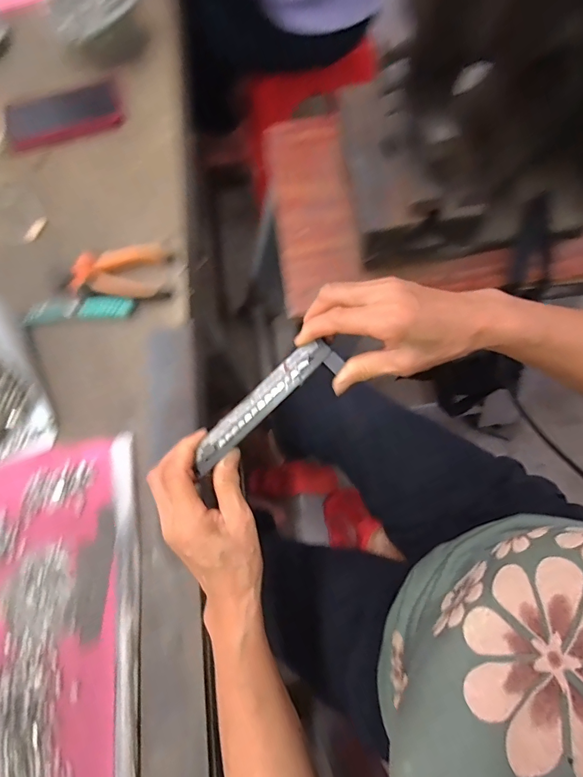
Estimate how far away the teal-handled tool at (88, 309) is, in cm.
46.8
